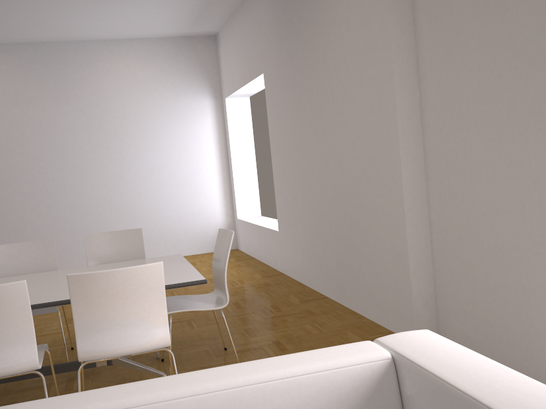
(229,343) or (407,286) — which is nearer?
(407,286)

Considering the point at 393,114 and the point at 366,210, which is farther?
the point at 366,210

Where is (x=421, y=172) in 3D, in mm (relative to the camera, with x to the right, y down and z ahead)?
(1039, -221, 4107)

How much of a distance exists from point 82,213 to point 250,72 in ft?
11.5

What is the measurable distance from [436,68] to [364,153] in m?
0.98

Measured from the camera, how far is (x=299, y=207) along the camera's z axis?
6326 millimetres

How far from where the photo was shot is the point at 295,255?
21.9ft

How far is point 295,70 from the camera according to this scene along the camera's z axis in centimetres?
593

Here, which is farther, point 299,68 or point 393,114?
point 299,68

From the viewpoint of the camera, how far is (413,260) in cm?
412

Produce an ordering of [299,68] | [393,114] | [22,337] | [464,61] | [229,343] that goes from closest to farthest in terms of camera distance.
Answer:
[22,337], [464,61], [393,114], [229,343], [299,68]

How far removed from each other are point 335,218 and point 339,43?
155cm

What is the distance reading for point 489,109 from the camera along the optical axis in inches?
133

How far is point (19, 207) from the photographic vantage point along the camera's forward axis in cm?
873

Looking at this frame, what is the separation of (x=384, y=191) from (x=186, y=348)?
194 centimetres

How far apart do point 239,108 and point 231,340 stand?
19.8 ft

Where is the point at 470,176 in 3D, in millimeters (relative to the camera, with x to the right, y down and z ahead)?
(1214, -174, 3616)

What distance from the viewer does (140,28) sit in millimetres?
8506

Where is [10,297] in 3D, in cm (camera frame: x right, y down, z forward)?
(-127, 45, 279)

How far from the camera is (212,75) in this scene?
31.0 ft

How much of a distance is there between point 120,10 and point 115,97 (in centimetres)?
186

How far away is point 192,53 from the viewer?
9.35m

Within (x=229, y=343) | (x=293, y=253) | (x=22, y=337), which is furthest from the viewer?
(x=293, y=253)
